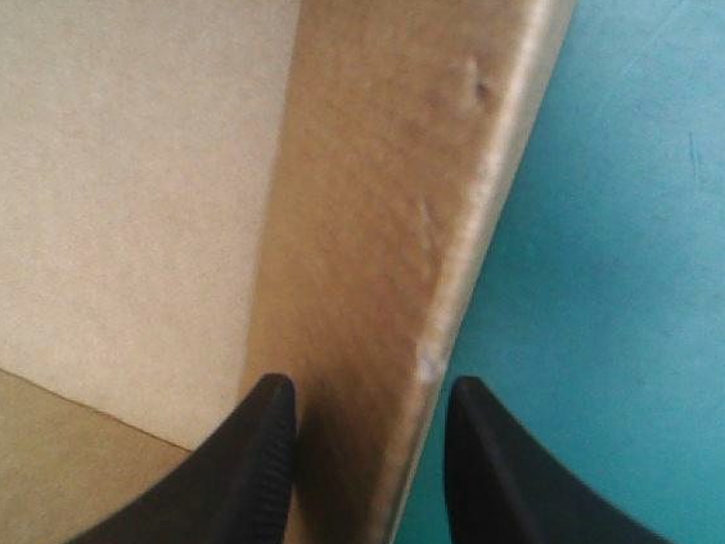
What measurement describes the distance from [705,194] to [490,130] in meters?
0.112

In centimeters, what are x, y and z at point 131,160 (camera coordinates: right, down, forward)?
(-7.6, -3.7, 20.9)

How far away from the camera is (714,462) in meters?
0.183

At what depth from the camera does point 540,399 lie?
193mm

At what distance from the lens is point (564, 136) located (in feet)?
0.571

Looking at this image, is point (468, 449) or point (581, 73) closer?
point (468, 449)

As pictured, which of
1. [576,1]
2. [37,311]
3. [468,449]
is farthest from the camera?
[37,311]

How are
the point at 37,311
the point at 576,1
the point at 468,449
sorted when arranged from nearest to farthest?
the point at 468,449 → the point at 576,1 → the point at 37,311

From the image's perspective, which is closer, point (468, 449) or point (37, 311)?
point (468, 449)

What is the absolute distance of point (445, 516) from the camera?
8.34 inches

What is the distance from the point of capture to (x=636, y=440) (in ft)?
0.617

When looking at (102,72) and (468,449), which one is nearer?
(468,449)

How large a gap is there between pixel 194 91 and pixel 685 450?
0.181 m

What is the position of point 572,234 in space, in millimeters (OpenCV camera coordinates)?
(59, -11, 179)

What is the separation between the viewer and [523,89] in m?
0.082

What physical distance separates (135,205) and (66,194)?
2.7 centimetres

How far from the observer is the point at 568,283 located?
0.183 m

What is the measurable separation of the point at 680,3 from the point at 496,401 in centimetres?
11.9

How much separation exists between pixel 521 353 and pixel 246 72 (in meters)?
0.118

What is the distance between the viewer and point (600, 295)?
7.13 inches

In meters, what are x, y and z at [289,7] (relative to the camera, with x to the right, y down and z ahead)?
(-0.021, -0.077, 0.183)

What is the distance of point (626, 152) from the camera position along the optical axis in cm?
17.1

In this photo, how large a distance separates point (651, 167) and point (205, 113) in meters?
0.131
